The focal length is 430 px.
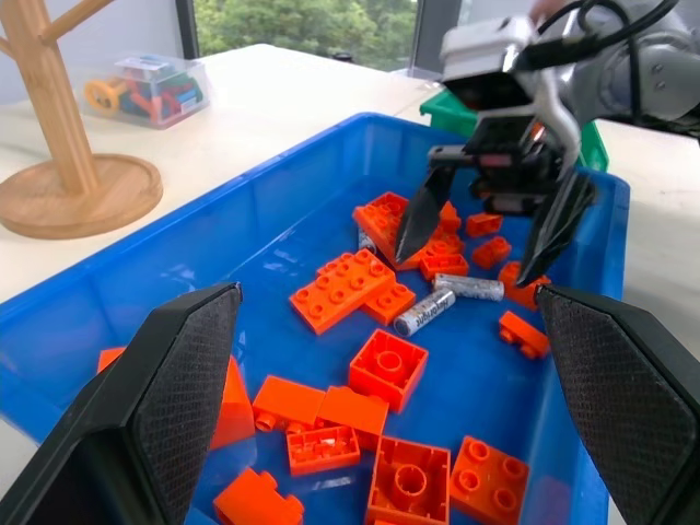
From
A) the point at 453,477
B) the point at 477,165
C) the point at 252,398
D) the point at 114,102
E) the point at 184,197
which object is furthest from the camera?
the point at 114,102

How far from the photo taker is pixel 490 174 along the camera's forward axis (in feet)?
0.87

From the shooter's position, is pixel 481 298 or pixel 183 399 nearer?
pixel 183 399

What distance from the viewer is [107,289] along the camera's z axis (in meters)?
0.21

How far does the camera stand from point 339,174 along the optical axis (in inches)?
14.98

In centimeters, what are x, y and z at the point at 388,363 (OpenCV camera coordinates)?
(1.9, 5.0, 22.5)

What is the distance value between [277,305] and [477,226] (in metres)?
0.17

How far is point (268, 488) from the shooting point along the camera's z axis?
17.1 centimetres

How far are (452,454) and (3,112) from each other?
618 mm

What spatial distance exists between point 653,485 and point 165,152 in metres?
0.49

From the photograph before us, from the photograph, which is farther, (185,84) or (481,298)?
(185,84)

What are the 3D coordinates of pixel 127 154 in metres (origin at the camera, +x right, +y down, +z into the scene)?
(-0.234, -0.119, 0.447)

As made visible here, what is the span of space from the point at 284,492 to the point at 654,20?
27.0 centimetres

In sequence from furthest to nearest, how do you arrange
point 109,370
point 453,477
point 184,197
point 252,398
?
point 184,197, point 252,398, point 453,477, point 109,370

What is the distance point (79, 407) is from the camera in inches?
2.35

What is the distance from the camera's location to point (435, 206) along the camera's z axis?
10.89 inches

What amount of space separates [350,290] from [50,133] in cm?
26.4

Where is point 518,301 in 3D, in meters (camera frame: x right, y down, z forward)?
(0.112, 0.022, 0.288)

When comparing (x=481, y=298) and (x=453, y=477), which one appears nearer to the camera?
(x=453, y=477)

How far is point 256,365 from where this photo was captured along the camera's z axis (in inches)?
9.27

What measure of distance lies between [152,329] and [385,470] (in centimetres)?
14.2

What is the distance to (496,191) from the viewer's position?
0.893ft

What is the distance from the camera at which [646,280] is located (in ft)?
1.07
